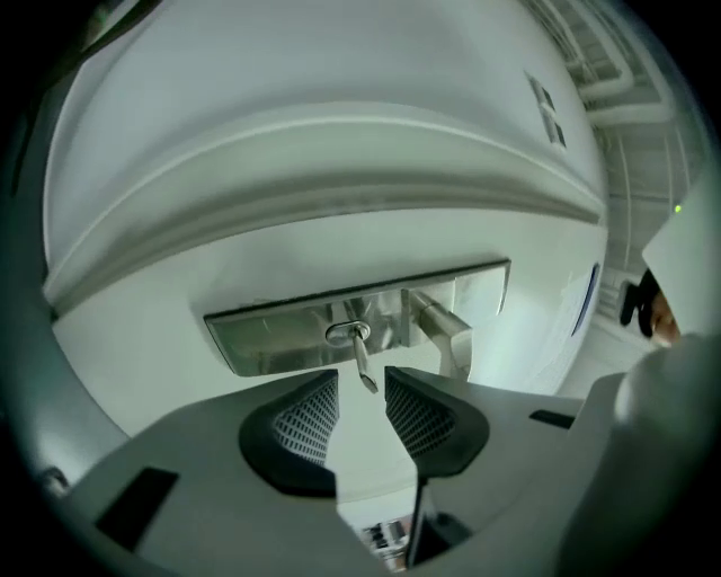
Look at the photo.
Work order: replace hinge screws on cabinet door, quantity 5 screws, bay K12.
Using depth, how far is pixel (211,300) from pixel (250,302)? 1.5 in
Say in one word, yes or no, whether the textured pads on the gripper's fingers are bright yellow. No
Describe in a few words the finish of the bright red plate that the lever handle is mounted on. The plate is shiny silver, not red
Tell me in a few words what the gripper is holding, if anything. Nothing, its jaws are open
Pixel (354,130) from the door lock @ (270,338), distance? 7.7 in
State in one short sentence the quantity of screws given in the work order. The work order lists 5 screws.
